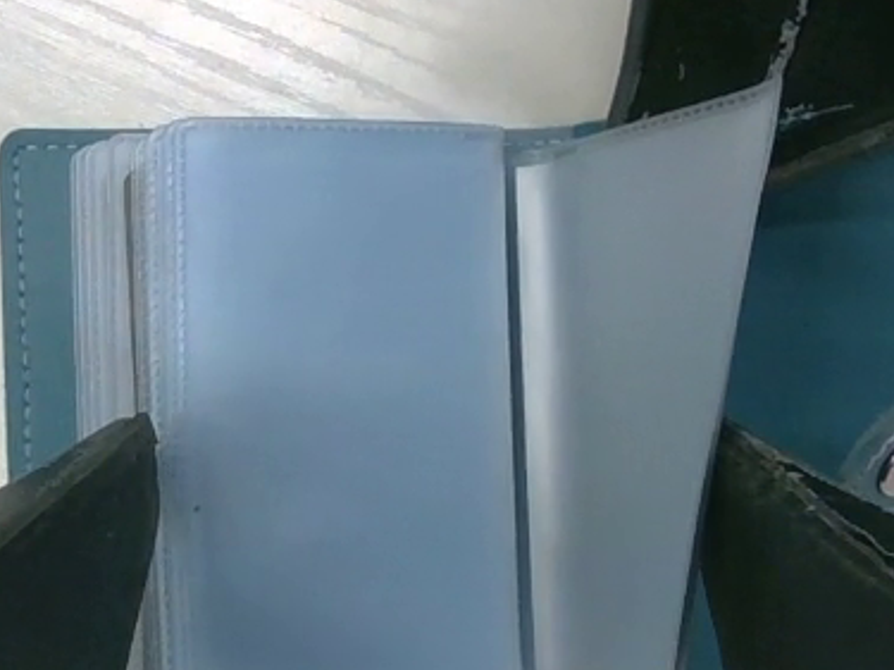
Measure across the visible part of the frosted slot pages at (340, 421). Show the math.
Actual span ≈ 9.4 cm
Edges: (76, 413), (712, 433)
Span in the image = √((712 − 76)² + (433 − 413)²) = 636 px
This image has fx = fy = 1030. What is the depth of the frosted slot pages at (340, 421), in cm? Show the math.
Distance = focal length × actual span ÷ span in the image = 1030 × 9.4 ÷ 636 = 15.2 cm
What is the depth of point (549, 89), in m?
0.19
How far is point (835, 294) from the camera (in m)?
0.15
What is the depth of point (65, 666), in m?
0.11
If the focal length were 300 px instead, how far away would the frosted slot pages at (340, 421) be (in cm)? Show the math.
Distance = focal length × actual span ÷ span in the image = 300 × 9.4 ÷ 636 = 4.4 cm
